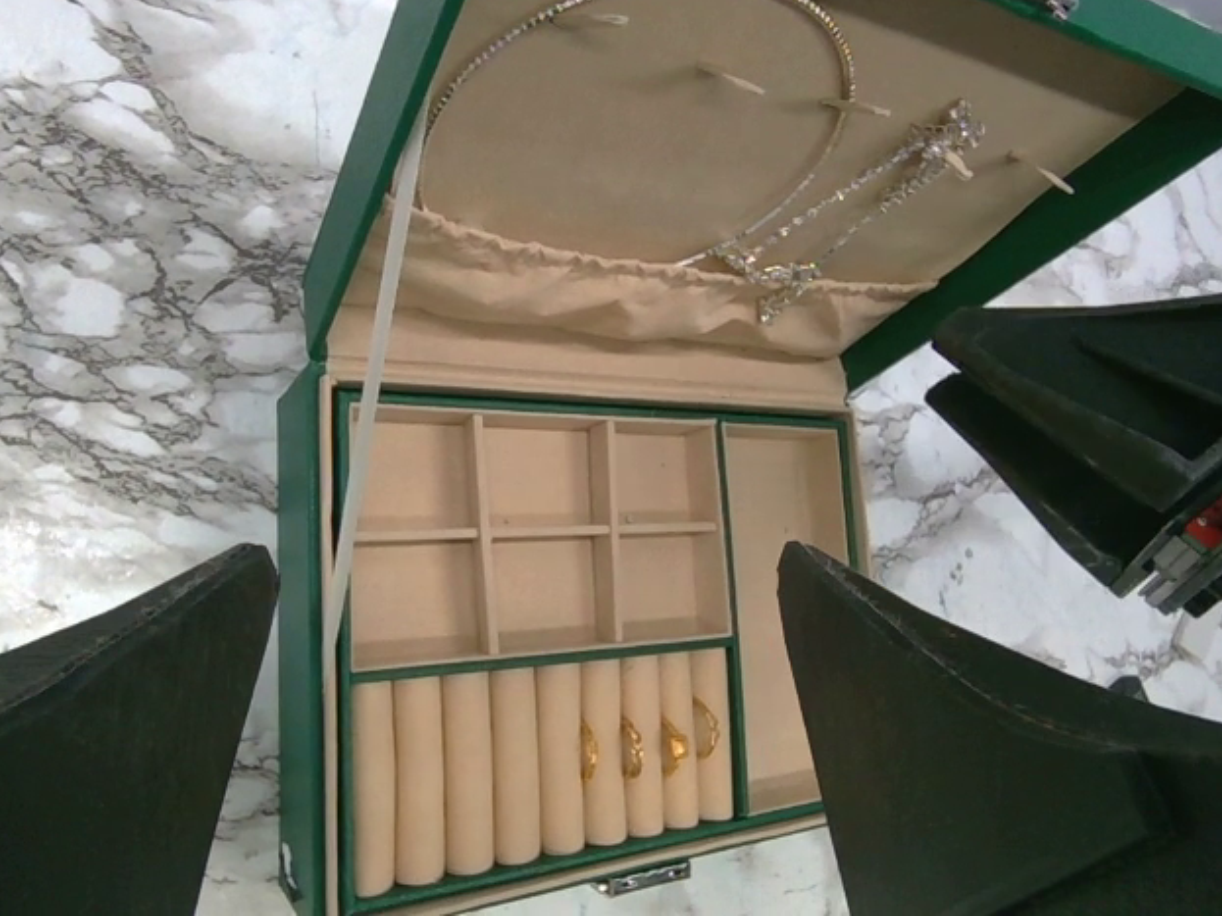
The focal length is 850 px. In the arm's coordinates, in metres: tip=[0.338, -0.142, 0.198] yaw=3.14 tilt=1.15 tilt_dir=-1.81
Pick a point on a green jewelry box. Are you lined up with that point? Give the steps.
Green jewelry box: at (542, 734)
Spot straight below the gripper: (352, 597)
Error right in the image: about 0.067 m
Error up in the image: about -0.043 m
Image right, in the arm's axes = (cos(yaw), sin(yaw)) = (cos(3.14), sin(3.14)) = (-1.000, 0.002)
Image up, in the arm's axes = (-sin(yaw), cos(yaw)) = (-0.002, -1.000)
Move = error right * image right + error up * image up = 0.067 * (-1.000, 0.002) + (-0.043) * (-0.002, -1.000) = (-0.067, 0.043) m
New position = tip + move = (0.338, -0.142) + (-0.067, 0.043) = (0.271, -0.099) m
Distance to move = sqrt((-0.067)^2 + 0.043^2) = 0.080 m
Lined up (within 0.02 m)? 0.080 >= 0.02, so no
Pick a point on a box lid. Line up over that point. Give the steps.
Box lid: at (1136, 34)
Spot straight below the gripper: (352, 597)
Error right in the image: about 0.151 m
Error up in the image: about 0.135 m
Image right, in the arm's axes = (cos(yaw), sin(yaw)) = (cos(3.14), sin(3.14)) = (-1.000, 0.002)
Image up, in the arm's axes = (-sin(yaw), cos(yaw)) = (-0.002, -1.000)
Move = error right * image right + error up * image up = 0.151 * (-1.000, 0.002) + 0.135 * (-0.002, -1.000) = (-0.151, -0.135) m
New position = tip + move = (0.338, -0.142) + (-0.151, -0.135) = (0.187, -0.277) m
Distance to move = sqrt((-0.151)^2 + (-0.135)^2) = 0.203 m
Already lined up (within 0.02 m)? 0.203 >= 0.02, so no
